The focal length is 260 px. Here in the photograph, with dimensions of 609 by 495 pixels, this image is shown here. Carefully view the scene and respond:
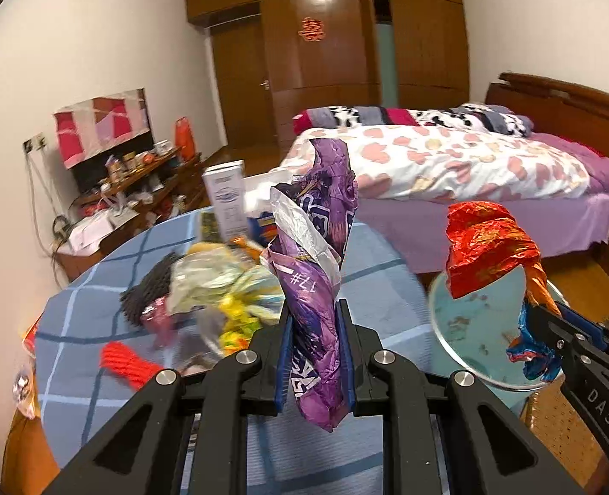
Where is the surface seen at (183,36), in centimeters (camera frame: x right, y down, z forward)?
(-153.4, -258.1, 220.1)

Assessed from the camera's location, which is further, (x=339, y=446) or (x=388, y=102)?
(x=388, y=102)

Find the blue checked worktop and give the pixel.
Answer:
[83, 311]

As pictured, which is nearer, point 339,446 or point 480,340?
point 339,446

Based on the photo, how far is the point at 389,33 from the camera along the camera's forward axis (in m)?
2.418

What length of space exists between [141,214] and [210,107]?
9.081ft

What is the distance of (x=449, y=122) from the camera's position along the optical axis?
4.523 ft

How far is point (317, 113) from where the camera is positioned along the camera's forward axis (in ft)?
5.066

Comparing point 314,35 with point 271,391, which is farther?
point 314,35

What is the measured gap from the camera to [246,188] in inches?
14.30

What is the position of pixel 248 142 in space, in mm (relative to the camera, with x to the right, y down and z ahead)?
(-863, -1603, 3769)

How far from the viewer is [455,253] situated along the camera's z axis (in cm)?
13.7

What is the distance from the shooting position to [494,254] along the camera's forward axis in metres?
0.130

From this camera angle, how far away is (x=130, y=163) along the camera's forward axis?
135.8 centimetres

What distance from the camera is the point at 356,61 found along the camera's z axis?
2.570 meters

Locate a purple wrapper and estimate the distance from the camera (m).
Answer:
[314, 235], 0.120 m

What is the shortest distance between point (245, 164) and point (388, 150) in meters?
2.576

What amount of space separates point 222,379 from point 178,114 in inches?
123.38

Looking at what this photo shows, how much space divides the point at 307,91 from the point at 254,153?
112.2cm
